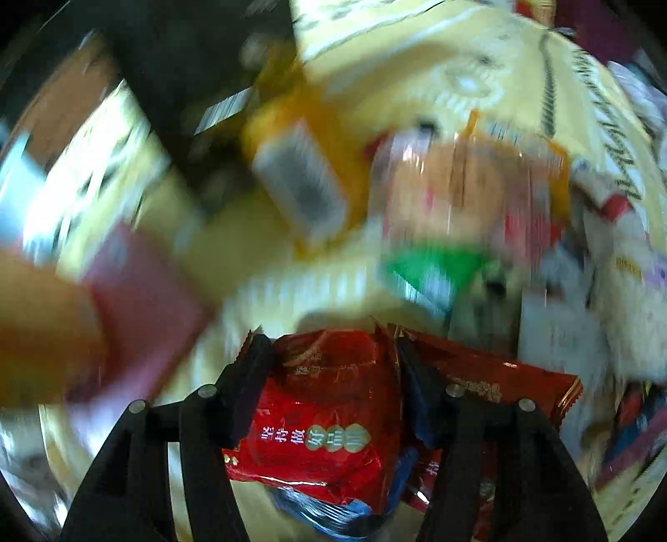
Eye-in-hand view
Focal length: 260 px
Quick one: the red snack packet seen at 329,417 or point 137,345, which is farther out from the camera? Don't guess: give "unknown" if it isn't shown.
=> Point 137,345
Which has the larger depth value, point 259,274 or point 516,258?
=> Point 259,274
